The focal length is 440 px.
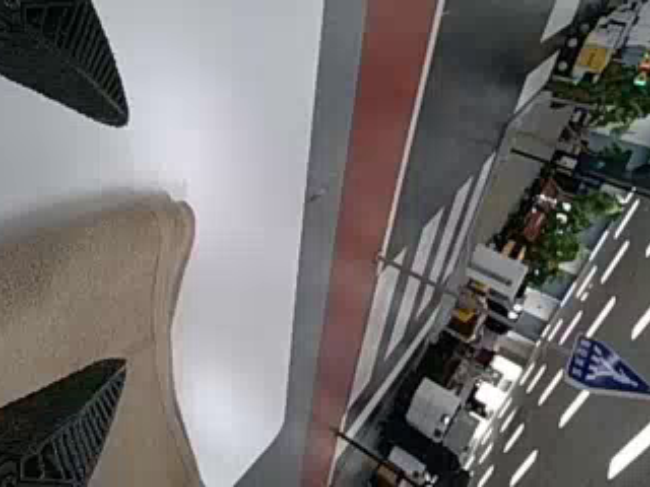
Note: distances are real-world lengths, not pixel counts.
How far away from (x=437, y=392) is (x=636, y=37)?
36.435ft

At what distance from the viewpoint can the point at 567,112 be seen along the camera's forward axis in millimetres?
9055

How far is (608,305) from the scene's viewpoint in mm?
8532

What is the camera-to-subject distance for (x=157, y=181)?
1.170 feet

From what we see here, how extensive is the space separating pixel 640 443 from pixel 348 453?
12.033 ft

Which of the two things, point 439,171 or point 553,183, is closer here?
point 439,171

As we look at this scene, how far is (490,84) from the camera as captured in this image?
4.507 meters

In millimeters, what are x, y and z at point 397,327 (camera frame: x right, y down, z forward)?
(912, 1075, 5671)

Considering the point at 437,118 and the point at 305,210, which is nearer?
the point at 305,210

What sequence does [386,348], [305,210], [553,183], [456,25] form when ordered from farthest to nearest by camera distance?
[553,183]
[386,348]
[456,25]
[305,210]

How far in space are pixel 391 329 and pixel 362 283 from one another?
191.5 centimetres

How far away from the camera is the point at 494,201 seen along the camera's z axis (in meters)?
7.905

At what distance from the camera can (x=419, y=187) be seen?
391.4 centimetres

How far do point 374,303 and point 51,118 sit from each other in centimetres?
415.7

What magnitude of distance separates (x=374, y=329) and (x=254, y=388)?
165.32 inches

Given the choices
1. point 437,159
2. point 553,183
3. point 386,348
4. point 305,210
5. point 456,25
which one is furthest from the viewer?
point 553,183

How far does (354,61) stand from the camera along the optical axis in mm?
2094

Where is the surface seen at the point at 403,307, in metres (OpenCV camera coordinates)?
(0.957, 0.789, 5.486)

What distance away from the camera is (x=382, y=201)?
3.277 meters

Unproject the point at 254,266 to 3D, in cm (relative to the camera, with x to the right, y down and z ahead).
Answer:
(-8.5, 2.8, 52.8)

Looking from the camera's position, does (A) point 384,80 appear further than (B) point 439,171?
No

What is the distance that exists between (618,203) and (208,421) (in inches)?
537.41

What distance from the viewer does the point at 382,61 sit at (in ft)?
7.663
